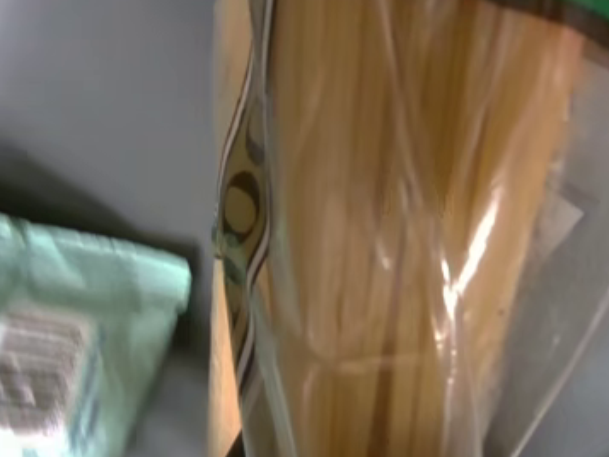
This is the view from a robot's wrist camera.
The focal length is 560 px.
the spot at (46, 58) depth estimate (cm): 11.7
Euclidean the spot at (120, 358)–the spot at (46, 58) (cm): 6.3
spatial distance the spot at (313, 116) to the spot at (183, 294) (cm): 6.6
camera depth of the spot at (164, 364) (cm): 13.2
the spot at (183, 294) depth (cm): 12.4
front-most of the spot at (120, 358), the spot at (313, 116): spot at (313, 116)
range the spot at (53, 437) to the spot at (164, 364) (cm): 2.6
